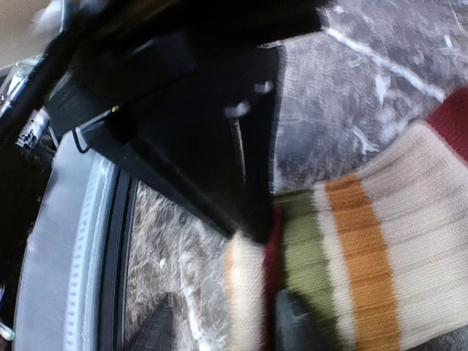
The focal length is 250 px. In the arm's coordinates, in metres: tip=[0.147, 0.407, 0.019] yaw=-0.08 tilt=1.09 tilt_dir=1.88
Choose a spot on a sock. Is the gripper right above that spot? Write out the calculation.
Sock: pixel (376, 238)
Spot straight below the gripper: (228, 303)
Offset right in the picture: about 0.060 m
Offset up in the picture: about 0.018 m
Picture right, in the arm's axes = (cos(yaw), sin(yaw)) = (cos(-0.08), sin(-0.08)) = (0.997, -0.080)
Picture up, in the arm's axes = (-sin(yaw), cos(yaw)) = (0.080, 0.997)
Move = offset right * picture right + offset up * picture up = 0.060 * (0.997, -0.080) + 0.018 * (0.080, 0.997) = (0.061, 0.013) m
Target = tip + move = (0.147, 0.407) + (0.061, 0.013) = (0.208, 0.420) m
Distance to move = sqrt(0.061^2 + 0.013^2) = 0.062 m
Lined up (within 0.02 m)? 0.062 >= 0.02, so no
